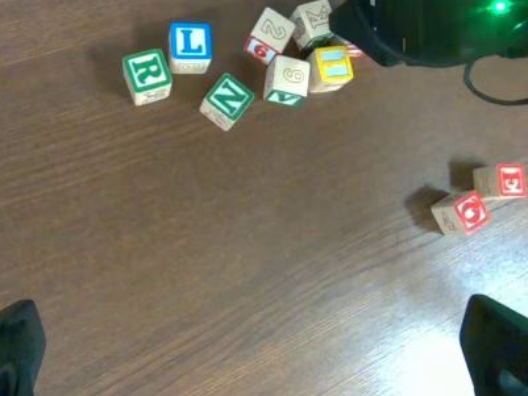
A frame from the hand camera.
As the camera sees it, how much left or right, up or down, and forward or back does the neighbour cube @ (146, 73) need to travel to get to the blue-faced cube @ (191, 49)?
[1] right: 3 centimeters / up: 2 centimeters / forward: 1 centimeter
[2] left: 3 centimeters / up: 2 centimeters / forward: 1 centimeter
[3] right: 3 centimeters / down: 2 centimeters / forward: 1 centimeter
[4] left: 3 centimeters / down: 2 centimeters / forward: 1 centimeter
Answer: 1
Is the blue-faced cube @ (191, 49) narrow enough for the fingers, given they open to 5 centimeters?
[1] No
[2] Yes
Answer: 2
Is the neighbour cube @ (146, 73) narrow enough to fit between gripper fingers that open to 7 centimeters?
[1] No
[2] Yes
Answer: 2
